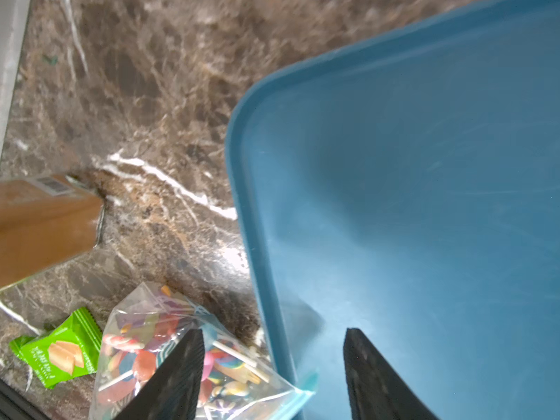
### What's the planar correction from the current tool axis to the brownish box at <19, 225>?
12.5 centimetres to the left, 2.9 centimetres up

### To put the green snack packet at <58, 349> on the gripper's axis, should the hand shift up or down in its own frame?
down

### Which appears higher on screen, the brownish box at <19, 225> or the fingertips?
the brownish box at <19, 225>

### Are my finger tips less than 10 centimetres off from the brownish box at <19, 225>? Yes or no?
no

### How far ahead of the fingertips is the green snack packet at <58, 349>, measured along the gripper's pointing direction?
5.9 centimetres

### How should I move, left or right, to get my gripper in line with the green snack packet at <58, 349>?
left

